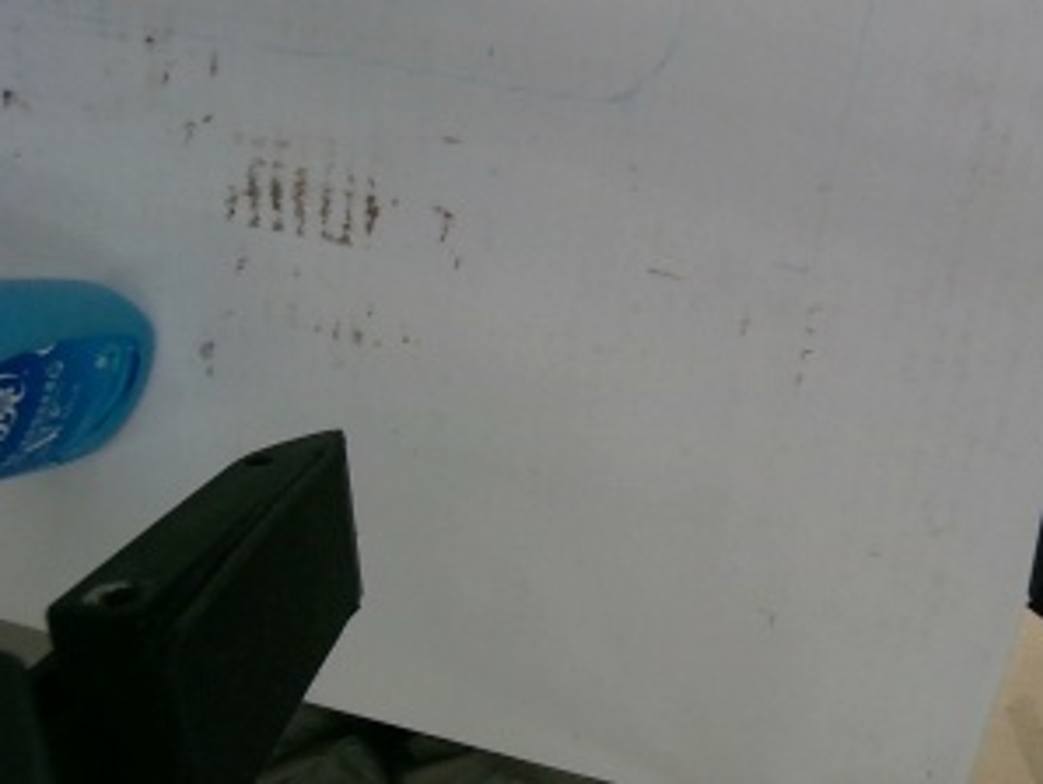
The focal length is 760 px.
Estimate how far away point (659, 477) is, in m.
0.335
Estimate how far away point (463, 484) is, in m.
0.347
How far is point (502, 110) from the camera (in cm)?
31.9
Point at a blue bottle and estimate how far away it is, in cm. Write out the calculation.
Pixel: (19, 358)
Edges: (17, 281), (17, 474)
Apparent size = 474 - 281 = 193 px
Physical size: about 7.7 cm
Distance from the camera = focal length * physical size / apparent size = 760 * 7.7 / 193 = 30.3 cm
